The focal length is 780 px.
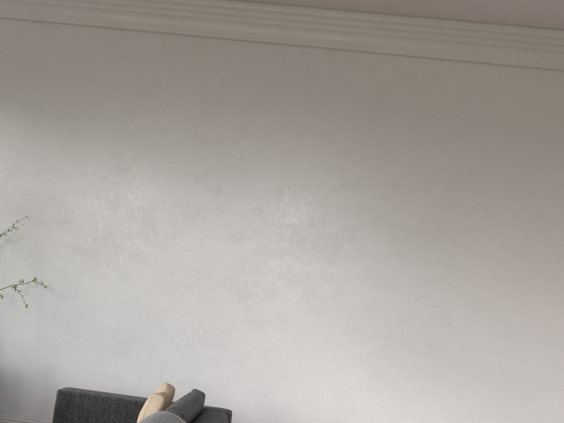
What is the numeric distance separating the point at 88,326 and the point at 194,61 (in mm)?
2451

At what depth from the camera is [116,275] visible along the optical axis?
6.52 m

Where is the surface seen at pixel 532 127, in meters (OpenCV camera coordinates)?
(2.07, -0.69, 6.63)

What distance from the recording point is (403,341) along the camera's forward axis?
6.41 meters

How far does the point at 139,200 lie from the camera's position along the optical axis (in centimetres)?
661

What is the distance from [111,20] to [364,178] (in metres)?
2.59

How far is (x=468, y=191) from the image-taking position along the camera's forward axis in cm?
657

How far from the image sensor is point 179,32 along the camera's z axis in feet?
22.2

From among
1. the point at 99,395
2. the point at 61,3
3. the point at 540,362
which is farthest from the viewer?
the point at 61,3

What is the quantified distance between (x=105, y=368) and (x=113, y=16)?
3.05 meters

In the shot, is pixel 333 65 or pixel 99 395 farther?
pixel 333 65

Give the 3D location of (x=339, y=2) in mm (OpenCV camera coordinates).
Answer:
(473, -1741, 6618)

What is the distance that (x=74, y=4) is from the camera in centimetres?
681

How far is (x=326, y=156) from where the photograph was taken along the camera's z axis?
21.7 ft

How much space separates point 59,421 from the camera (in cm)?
529

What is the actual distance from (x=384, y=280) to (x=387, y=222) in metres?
0.49

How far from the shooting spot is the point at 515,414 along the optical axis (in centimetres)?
632

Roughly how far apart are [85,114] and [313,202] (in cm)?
213

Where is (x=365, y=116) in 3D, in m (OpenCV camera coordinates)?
(0.70, -0.80, 6.67)

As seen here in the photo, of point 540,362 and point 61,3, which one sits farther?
point 61,3

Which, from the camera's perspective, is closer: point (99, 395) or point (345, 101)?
point (99, 395)

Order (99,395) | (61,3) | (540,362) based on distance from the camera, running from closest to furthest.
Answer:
1. (99,395)
2. (540,362)
3. (61,3)

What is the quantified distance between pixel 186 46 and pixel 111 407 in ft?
10.4
